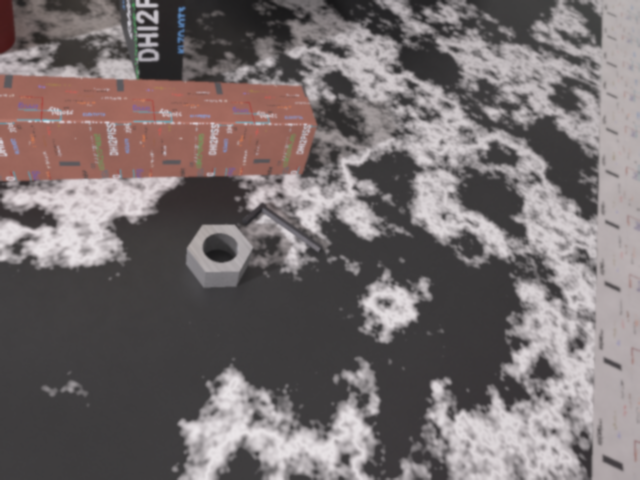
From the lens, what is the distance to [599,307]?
1.478 meters

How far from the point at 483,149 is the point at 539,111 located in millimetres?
101

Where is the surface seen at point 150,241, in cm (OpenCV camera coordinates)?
(-10.0, 0.1, 30.3)

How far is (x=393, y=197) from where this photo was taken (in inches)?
14.68

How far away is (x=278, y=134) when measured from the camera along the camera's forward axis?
32.5 cm

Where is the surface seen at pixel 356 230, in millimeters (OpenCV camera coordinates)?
(25, -6, 346)

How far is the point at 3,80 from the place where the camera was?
0.284 m

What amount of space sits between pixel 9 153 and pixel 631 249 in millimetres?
1813

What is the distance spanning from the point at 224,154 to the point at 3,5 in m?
0.179

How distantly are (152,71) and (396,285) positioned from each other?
22.8cm

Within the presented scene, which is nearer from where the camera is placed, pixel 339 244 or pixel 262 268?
pixel 262 268

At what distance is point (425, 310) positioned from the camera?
12.66 inches

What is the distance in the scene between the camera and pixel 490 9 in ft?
1.923

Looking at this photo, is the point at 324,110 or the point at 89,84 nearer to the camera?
the point at 89,84

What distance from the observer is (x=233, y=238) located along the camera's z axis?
0.298 m

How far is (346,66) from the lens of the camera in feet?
1.488

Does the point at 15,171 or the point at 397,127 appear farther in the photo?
the point at 397,127
